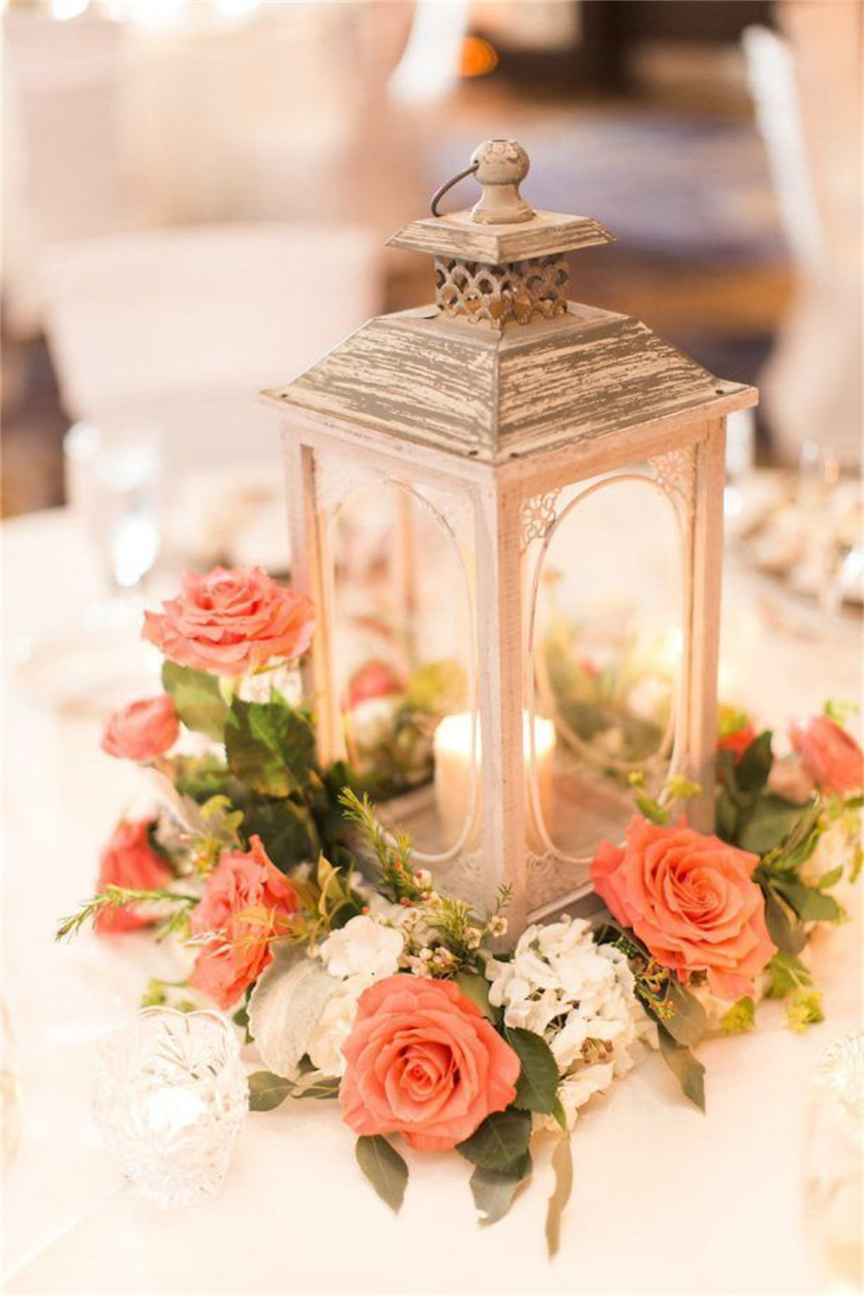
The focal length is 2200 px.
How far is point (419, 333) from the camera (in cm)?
101.2
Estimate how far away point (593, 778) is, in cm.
118.4
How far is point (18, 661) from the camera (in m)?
1.45
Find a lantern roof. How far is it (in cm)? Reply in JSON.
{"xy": [504, 342], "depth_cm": 98.7}
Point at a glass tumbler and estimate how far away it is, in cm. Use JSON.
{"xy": [171, 1103], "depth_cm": 96.6}
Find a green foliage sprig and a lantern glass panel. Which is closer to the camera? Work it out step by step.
Green foliage sprig: pixel (129, 896), depth ≈ 103.4 cm
Lantern glass panel: pixel (602, 655), depth ≈ 127.7 cm
Comparison: 103.4 < 127.7
Closer to the camera: green foliage sprig
